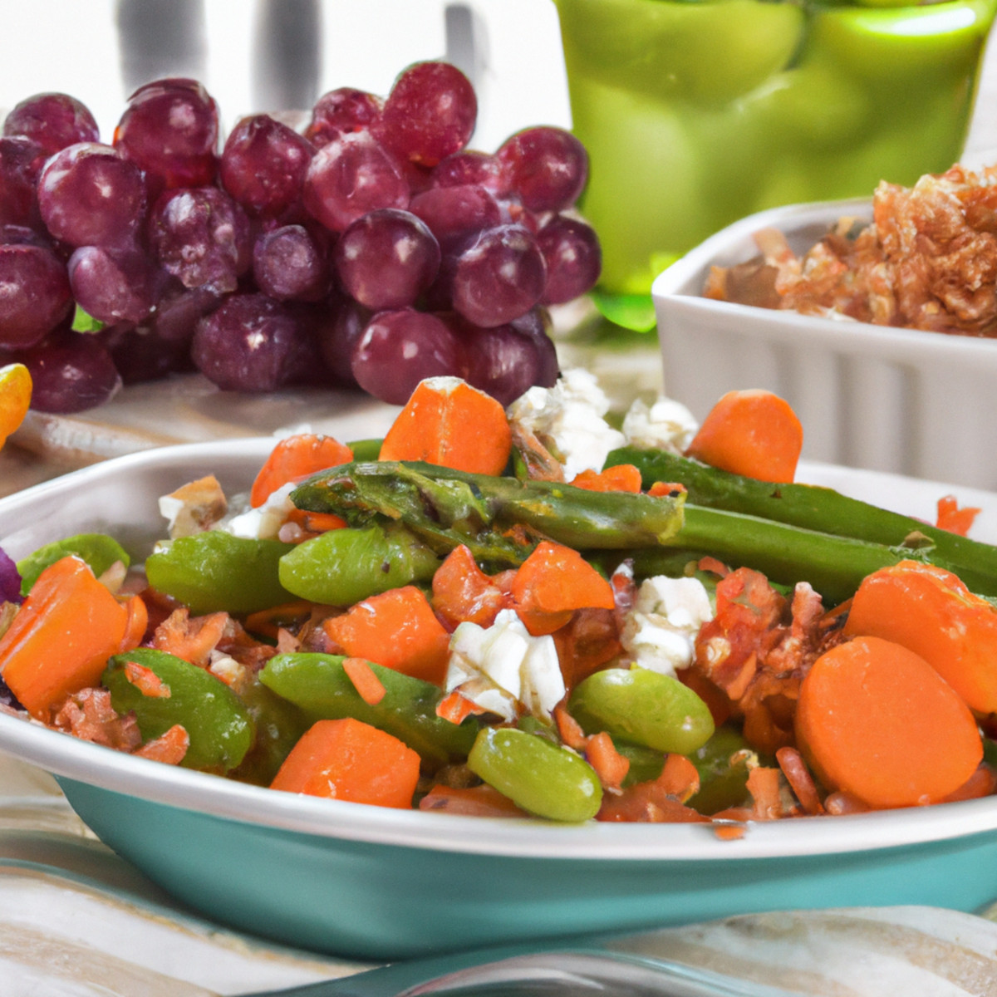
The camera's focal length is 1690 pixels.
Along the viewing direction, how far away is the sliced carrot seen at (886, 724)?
22.4 cm

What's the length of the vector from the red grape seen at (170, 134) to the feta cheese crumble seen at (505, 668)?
19.2 cm

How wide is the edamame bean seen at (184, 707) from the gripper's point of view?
1.3 cm

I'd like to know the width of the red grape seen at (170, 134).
2.3 cm

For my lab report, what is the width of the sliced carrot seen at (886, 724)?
2.5 cm

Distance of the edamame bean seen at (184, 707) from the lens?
23.4 cm

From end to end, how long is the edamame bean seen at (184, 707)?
2.3 cm

